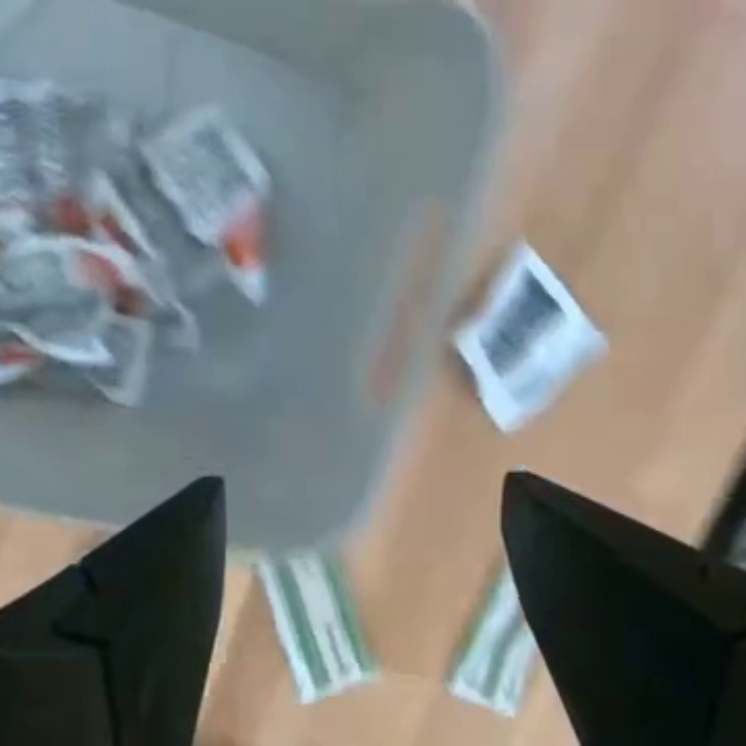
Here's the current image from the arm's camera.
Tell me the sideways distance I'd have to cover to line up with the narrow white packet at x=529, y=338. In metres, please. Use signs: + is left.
-0.074
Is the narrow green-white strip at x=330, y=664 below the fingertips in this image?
yes
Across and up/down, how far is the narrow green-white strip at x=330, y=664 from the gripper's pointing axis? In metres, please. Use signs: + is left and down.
[-0.003, 0.144]
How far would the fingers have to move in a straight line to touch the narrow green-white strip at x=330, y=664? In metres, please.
0.186
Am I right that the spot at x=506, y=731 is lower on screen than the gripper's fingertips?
yes
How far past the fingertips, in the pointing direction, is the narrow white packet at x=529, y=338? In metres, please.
0.141
